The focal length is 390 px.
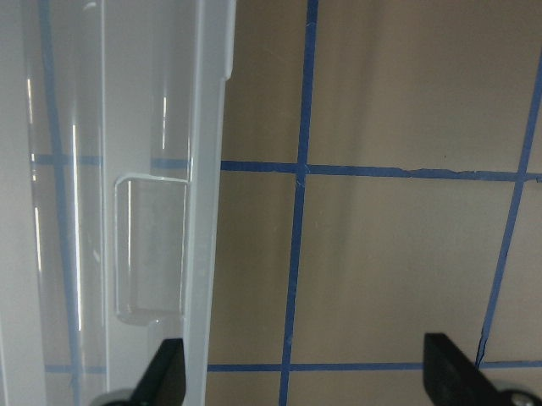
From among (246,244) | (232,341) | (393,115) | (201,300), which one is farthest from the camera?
(232,341)

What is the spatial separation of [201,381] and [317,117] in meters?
0.257

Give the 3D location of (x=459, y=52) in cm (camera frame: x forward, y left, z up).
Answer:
(38.3, -18.0, 14.5)

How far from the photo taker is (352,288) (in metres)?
0.444

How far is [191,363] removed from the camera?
0.805 ft

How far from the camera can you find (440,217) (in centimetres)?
42.9

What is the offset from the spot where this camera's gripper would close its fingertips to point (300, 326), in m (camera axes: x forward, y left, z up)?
(0.292, -0.017, -0.085)

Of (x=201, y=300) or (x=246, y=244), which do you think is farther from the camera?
(x=246, y=244)

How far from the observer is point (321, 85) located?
38.1 centimetres

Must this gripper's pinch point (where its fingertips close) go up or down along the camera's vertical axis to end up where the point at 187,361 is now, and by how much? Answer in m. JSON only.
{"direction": "down", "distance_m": 0.040}

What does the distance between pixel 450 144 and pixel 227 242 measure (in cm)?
25.6

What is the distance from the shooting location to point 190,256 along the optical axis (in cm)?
21.3

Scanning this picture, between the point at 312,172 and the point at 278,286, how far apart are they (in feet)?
0.439

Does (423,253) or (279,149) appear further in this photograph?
(423,253)

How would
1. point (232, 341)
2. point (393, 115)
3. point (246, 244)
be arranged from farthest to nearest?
point (232, 341) → point (246, 244) → point (393, 115)

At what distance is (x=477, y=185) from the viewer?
1.385 ft

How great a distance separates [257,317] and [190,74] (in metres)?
0.270

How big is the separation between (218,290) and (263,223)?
0.301ft

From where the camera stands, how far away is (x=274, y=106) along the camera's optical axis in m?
0.383

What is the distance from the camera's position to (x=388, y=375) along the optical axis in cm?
48.1

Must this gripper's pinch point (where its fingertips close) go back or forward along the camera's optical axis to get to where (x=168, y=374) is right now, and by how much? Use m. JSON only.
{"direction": "back", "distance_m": 0.037}

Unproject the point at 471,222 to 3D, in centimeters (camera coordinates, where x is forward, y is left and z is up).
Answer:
(43.3, -21.6, -2.5)

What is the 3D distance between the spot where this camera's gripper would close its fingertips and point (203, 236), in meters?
0.081

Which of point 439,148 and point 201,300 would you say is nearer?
point 201,300

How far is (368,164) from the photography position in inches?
15.98

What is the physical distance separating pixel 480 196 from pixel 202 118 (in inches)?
13.79

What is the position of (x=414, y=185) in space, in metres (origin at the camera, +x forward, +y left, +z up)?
(0.416, -0.147, 0.016)
